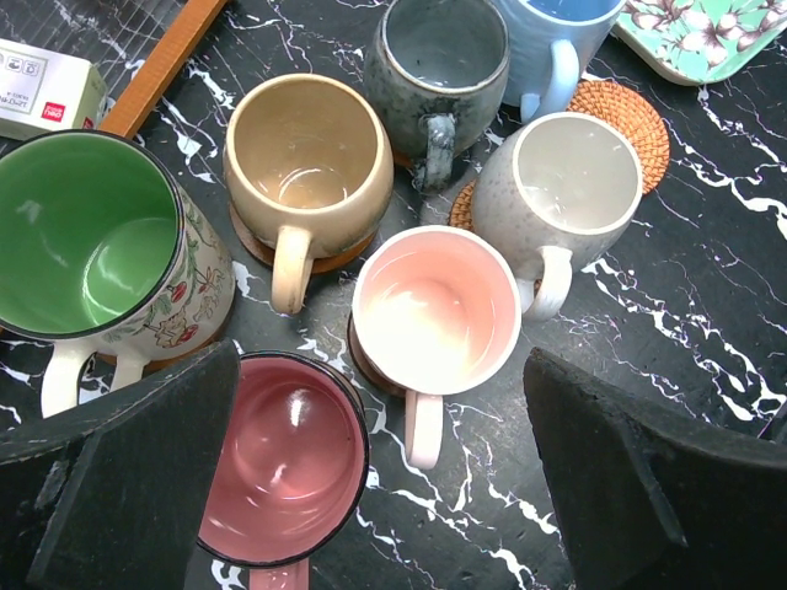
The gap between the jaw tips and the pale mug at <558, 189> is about 9.3 inches.
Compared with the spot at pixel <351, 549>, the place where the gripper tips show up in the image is higher.
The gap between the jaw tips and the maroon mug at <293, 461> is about 7.5 inches.
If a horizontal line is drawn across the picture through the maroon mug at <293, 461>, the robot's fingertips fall above it.
